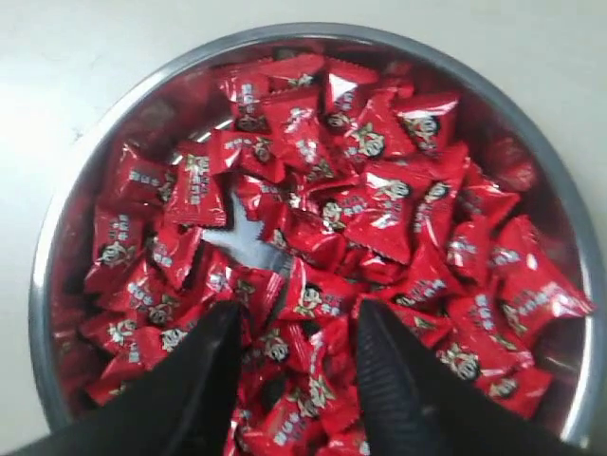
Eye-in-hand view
A string stretched from pixel (273, 40) to pixel (195, 233) would measure 9.6 cm.
From the lens, pixel (195, 233) is about 21.6 cm away.
From the look of it, pixel (257, 300) is 20.7 cm from the camera.
From the look of it, pixel (273, 40) is 21.8 cm from the camera.
In this photo, of pixel (479, 363) and pixel (324, 57), the more distant one is pixel (324, 57).
Looking through the camera, pixel (442, 298) is about 20.5 cm away.
The distance between the lens and pixel (388, 124) is 21.3 cm.
Straight-line distance, pixel (442, 298) to pixel (388, 124): 8.1 cm.
